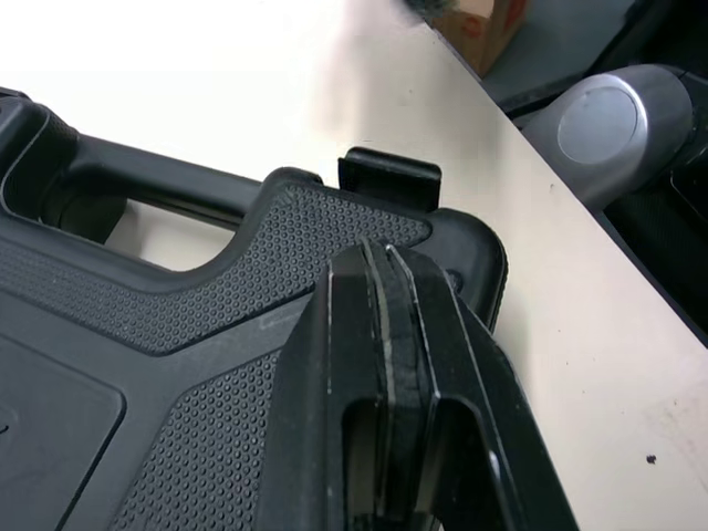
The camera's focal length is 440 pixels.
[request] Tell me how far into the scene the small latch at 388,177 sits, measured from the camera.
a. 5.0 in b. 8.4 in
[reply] a.
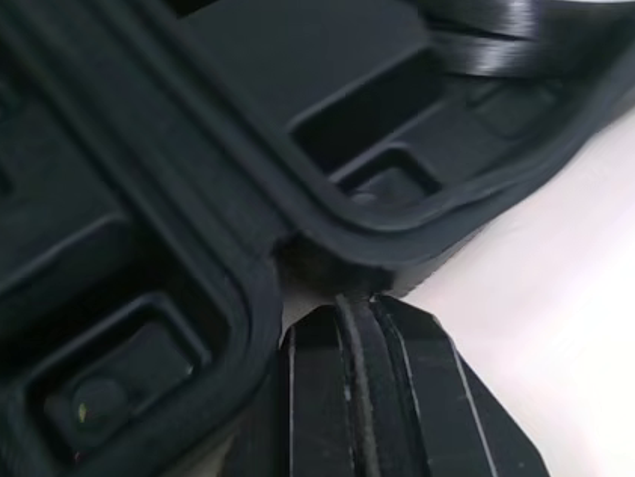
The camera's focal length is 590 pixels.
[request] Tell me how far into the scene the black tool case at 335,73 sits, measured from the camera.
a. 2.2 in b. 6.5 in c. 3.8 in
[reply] c.
